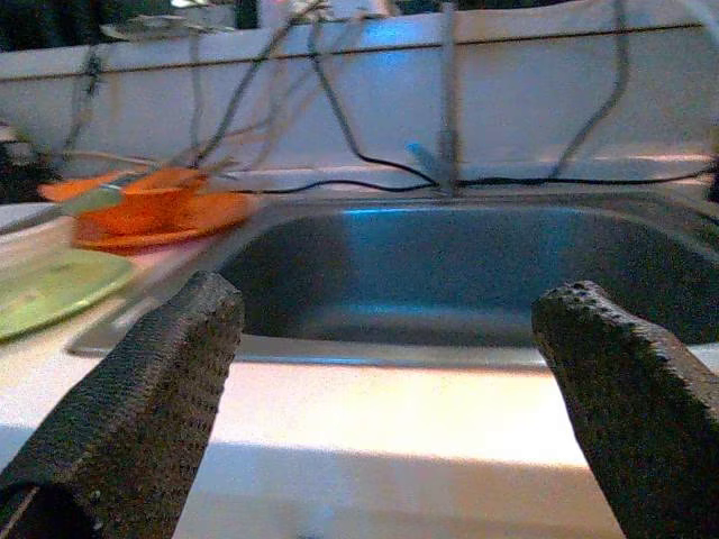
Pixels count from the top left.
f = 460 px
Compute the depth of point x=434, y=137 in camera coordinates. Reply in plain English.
From the viewpoint of this photo, point x=434, y=137 is 64.1 centimeters away.
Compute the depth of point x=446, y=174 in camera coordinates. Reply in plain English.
From the viewpoint of this photo, point x=446, y=174 is 61.2 centimeters away.
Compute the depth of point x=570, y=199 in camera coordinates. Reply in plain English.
From the viewpoint of this photo, point x=570, y=199 is 58.0 centimeters away.
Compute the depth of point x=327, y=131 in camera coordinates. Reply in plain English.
From the viewpoint of this photo, point x=327, y=131 is 66.6 centimeters away.
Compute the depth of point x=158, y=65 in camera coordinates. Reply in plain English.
From the viewpoint of this photo, point x=158, y=65 is 65.6 centimeters away.
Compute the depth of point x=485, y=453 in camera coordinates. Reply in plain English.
From the viewpoint of this photo, point x=485, y=453 is 18.7 centimeters away.
